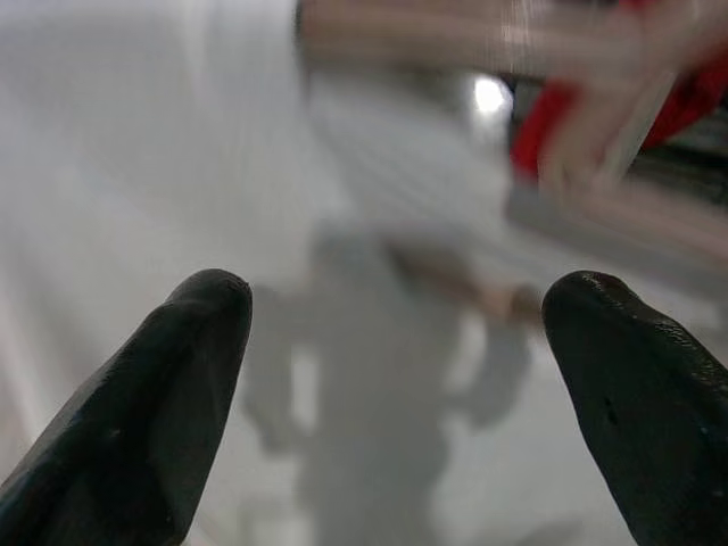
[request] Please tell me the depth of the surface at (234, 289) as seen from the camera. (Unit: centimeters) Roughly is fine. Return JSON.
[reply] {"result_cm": 9}
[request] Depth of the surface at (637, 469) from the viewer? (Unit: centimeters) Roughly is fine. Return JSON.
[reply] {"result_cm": 7}
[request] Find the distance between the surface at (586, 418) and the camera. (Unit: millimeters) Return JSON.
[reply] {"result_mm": 88}
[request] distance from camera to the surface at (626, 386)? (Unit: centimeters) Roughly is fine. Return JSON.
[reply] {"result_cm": 7}
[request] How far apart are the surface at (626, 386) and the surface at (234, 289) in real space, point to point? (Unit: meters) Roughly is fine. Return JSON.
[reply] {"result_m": 0.07}
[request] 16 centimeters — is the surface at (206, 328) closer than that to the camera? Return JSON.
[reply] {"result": true}
